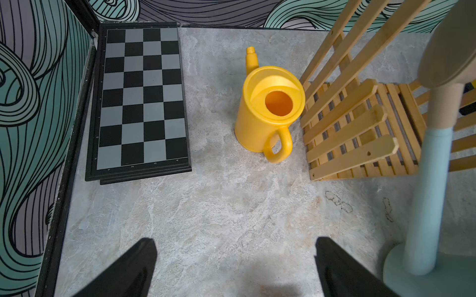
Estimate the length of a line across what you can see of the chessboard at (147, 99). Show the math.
Real span: about 15.9 cm
Edges: (92, 105), (183, 96)
Span in the image = sqrt((183 - 92)^2 + (105 - 96)^2) = 91 px
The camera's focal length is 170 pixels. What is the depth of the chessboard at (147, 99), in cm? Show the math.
Depth = focal length * real span / span in the image = 170 * 15.9 / 91 = 29.7 cm
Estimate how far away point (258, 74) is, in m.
0.249
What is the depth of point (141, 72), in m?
0.328
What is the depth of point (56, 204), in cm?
32.0
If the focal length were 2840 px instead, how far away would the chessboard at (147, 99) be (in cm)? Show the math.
Depth = focal length * real span / span in the image = 2840 * 15.9 / 91 = 496.2 cm
